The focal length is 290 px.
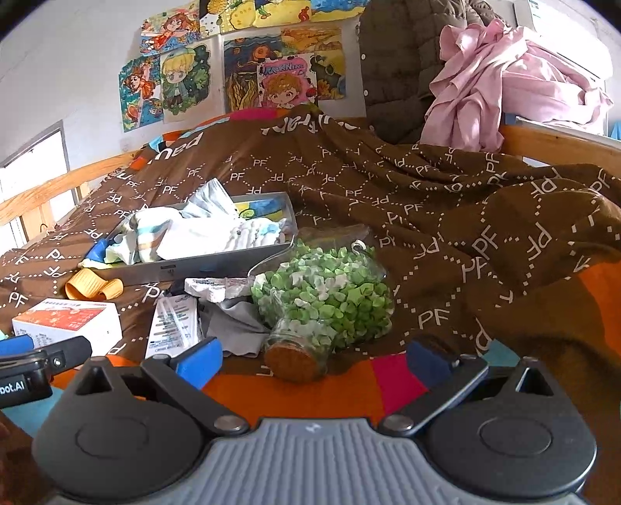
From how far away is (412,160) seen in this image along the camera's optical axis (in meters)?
0.494

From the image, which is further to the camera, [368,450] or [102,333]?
[102,333]

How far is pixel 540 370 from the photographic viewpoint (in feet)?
0.210

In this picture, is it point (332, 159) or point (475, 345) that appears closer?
point (475, 345)

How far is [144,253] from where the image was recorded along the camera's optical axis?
1.269ft

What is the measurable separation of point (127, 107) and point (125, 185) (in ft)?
2.690

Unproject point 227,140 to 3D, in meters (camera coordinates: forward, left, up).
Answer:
(0.721, 0.243, 0.361)

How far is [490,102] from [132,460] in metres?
0.608

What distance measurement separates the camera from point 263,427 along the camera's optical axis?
0.055m

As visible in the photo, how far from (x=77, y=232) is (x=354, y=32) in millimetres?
1246

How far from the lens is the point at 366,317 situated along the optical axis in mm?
239

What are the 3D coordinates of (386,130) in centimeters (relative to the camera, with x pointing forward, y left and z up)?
(77.8, -21.7, 42.0)

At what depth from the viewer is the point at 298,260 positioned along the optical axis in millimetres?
297

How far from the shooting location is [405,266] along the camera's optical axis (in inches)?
12.38

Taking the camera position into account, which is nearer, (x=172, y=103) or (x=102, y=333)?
(x=102, y=333)

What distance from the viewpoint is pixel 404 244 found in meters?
0.347

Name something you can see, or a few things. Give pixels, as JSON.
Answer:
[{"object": "cork-stoppered glass jar", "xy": [330, 307]}]

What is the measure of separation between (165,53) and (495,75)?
1332 mm
